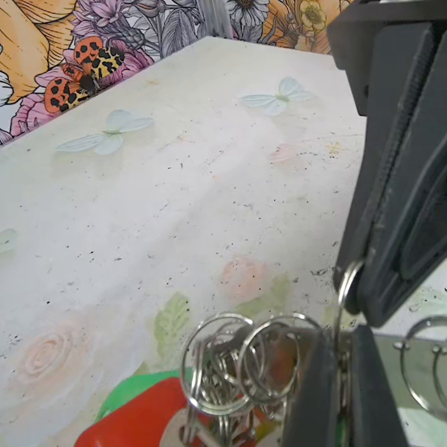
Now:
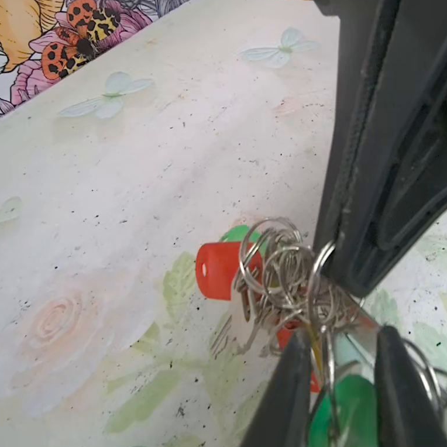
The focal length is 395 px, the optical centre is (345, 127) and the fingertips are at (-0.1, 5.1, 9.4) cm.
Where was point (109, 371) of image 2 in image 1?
[97, 410]
